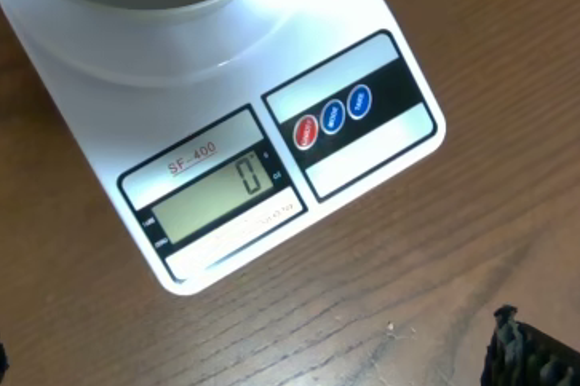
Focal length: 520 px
What is the separation between the fingertips and the white scale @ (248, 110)?
Approximately 5.8 inches.

